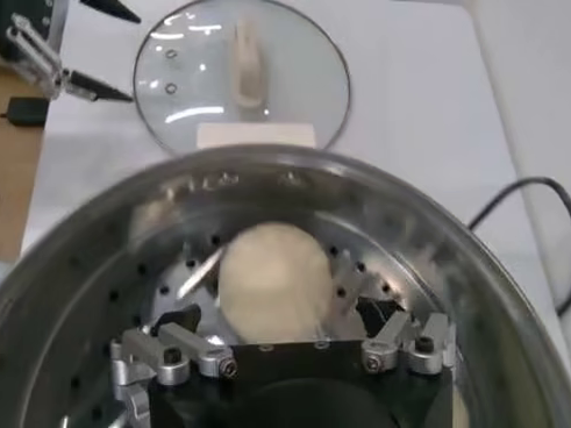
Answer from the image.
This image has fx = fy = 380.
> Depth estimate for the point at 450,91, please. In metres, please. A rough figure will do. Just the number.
0.55
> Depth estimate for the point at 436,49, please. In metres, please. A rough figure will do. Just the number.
0.57
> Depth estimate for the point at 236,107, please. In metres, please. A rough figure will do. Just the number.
0.47
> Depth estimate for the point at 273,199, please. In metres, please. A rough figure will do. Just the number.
0.26
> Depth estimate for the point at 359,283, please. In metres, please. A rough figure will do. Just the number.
0.27
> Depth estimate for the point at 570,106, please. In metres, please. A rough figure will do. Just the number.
0.44
